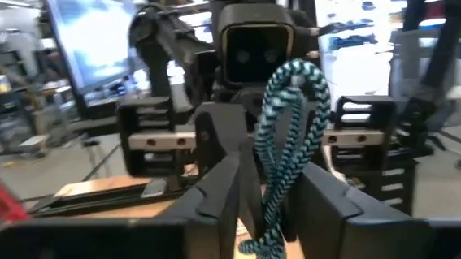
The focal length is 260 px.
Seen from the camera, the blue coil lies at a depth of 81 mm.
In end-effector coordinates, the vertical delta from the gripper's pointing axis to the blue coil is 33 mm up.
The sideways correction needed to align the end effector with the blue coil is 5 mm right.
